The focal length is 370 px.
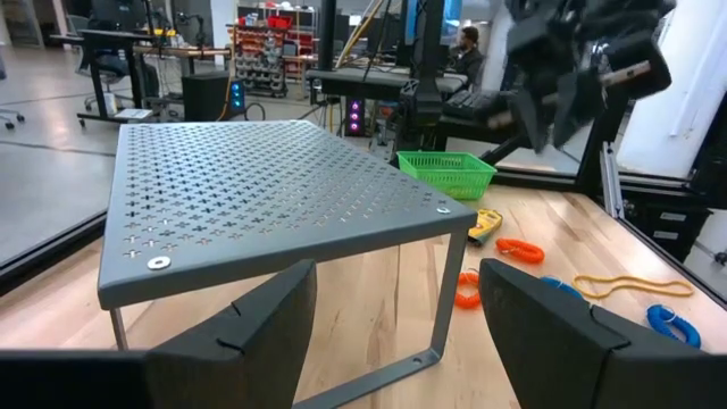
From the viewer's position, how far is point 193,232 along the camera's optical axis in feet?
0.608

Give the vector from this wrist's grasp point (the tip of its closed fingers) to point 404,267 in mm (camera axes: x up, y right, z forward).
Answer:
(-49, 34, 314)

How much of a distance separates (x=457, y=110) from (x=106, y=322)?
937mm

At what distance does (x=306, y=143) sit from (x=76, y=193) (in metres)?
2.682

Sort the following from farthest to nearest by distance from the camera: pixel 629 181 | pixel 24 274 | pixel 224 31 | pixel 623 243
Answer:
pixel 224 31 > pixel 629 181 > pixel 623 243 > pixel 24 274

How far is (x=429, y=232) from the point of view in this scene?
225 mm

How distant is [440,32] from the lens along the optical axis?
65.4 cm

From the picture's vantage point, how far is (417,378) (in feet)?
0.933

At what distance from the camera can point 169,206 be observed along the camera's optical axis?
21.1 cm

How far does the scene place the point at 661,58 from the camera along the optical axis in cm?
33.9

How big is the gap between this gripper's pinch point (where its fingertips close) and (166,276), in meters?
0.105

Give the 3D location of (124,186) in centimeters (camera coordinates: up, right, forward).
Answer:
(1.3, -15.2, 23.0)

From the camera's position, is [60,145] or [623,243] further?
[60,145]

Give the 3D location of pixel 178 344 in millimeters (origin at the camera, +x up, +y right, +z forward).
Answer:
(-22, -30, 58)

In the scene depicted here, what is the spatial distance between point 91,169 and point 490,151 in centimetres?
303.3

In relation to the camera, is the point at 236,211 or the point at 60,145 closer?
the point at 236,211

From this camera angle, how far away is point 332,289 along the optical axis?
0.376m

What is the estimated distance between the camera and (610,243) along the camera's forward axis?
21.09 inches

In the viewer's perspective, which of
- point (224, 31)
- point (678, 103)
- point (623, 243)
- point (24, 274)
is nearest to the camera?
point (24, 274)

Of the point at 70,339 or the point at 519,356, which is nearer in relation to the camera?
the point at 519,356

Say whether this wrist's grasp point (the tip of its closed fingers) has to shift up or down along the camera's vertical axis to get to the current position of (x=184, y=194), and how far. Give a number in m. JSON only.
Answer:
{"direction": "up", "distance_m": 0.027}

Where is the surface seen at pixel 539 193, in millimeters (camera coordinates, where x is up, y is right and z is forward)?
(28, 332, 707)

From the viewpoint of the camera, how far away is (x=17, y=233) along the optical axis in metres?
1.872

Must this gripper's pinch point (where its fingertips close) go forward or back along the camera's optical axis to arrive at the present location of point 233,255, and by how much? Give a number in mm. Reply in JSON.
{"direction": "forward", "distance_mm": 60}

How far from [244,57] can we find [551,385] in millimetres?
4598

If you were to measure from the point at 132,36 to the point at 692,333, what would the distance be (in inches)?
162.96

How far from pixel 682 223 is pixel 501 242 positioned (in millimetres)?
486
